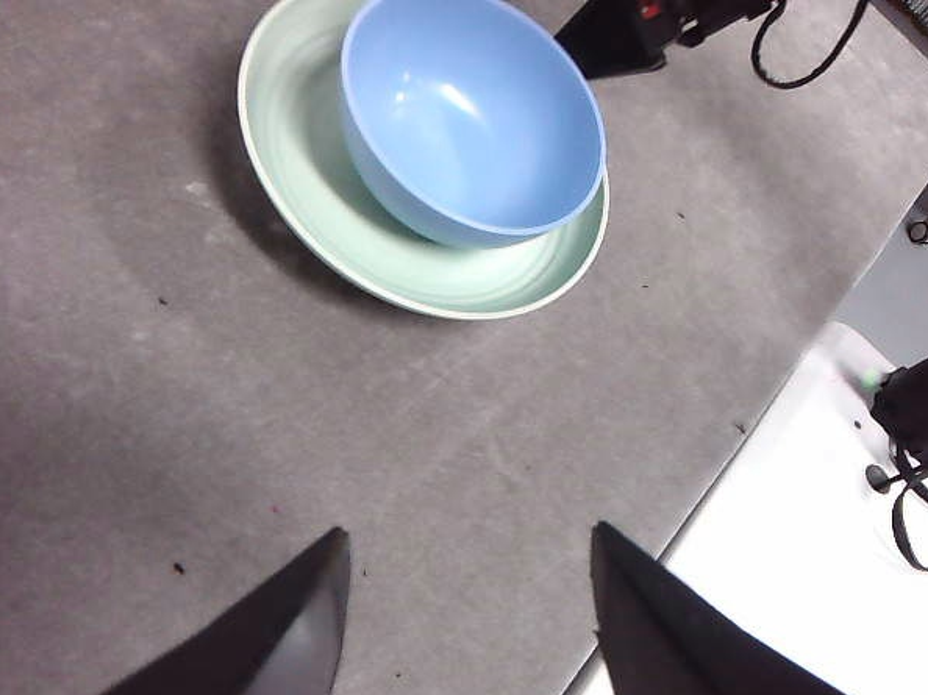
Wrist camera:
How would the gripper need to translate, in its own coordinates, for its tips to touch the blue bowl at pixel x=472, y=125? [cm] Reply in plain English. Answer: The move is 0.1 centimeters to the left, 6.2 centimeters up and 34.7 centimeters forward.
For the green plate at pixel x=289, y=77, what's the left/right correction for the gripper? [cm] Reply in plain English. Answer: Should be 10.1 centimeters to the left.
20 centimeters forward along the gripper axis — would that still leave it short of the green plate? (Y/N) Answer: Y
